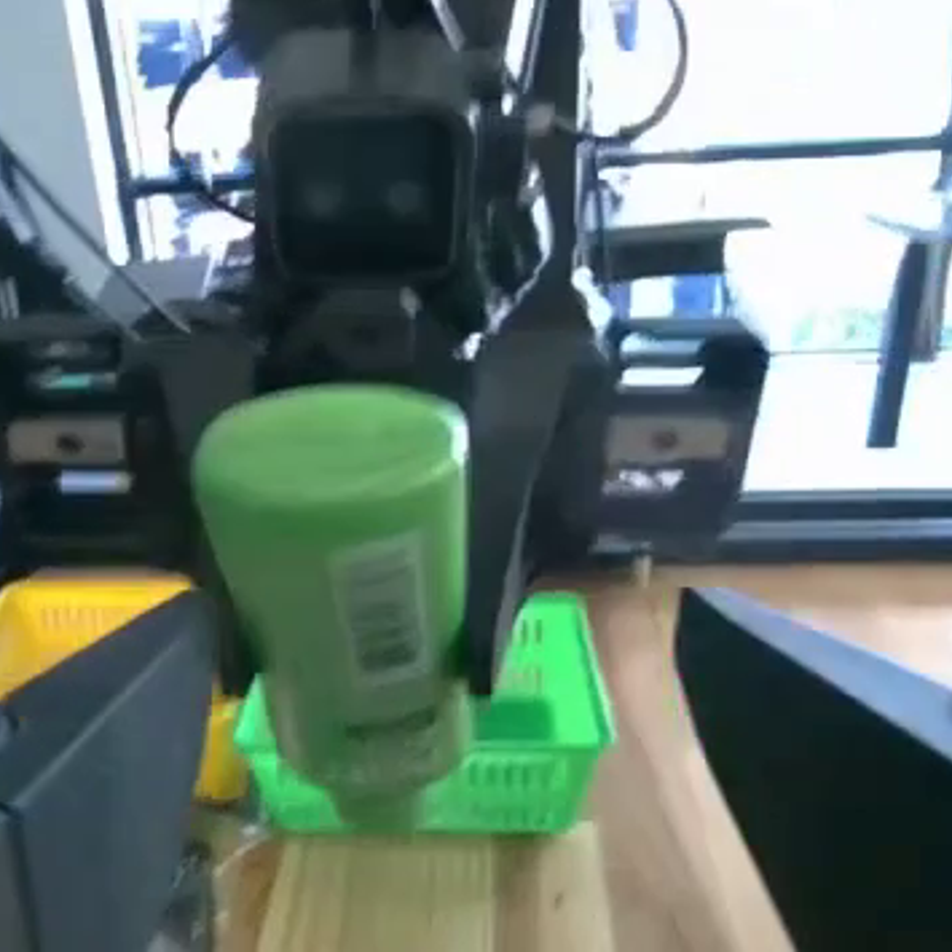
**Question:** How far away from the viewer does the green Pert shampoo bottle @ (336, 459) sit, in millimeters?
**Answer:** 116mm

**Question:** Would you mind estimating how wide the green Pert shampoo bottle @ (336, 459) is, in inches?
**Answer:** 1.3in

